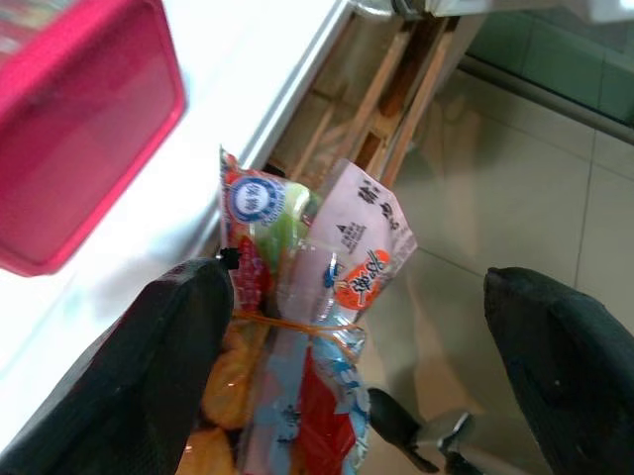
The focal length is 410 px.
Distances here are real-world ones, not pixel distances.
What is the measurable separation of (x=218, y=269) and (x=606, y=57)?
1.392 meters

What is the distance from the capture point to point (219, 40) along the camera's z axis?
0.196 metres

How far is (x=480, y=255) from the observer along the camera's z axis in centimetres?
89.5

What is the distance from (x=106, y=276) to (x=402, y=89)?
214 millimetres

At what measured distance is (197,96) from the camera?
182 mm

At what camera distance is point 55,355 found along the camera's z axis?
5.37 inches

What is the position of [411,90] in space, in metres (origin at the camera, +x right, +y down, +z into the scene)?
(0.061, -0.100, 0.269)

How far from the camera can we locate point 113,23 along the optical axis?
119 millimetres

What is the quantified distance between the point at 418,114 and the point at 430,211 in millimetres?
673

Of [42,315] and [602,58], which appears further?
[602,58]

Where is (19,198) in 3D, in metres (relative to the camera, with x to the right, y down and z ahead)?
(-0.091, -0.013, 0.120)

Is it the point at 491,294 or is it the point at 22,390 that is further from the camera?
the point at 22,390

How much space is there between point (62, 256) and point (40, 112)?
59 mm

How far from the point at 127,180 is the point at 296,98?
0.090 meters

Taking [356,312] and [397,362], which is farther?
[397,362]

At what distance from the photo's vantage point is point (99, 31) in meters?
0.116

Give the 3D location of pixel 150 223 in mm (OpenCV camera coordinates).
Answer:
(-67, -6, 157)

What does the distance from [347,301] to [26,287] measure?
0.114 m

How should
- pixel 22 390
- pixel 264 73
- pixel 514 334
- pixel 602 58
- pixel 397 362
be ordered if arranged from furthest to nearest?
pixel 602 58, pixel 397 362, pixel 264 73, pixel 22 390, pixel 514 334

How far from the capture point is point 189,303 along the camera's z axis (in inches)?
2.92

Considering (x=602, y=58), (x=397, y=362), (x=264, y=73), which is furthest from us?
(x=602, y=58)

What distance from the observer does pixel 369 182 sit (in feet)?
0.529

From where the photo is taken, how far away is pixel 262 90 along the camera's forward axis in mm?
191
